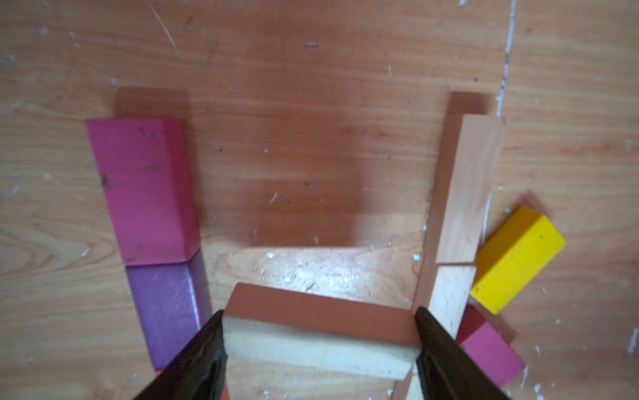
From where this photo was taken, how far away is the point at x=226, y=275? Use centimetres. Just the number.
12.6
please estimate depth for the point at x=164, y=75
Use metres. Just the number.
0.097
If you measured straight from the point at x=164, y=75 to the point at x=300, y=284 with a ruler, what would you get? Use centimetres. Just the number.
12.0
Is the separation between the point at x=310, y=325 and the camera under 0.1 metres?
yes
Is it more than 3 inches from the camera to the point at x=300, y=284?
yes
